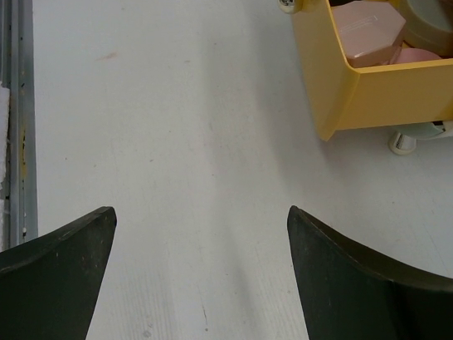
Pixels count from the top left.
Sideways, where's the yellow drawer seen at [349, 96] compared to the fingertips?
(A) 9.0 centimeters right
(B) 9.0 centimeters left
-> A
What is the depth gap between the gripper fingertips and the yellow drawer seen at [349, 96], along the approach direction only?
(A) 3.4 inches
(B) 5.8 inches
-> A
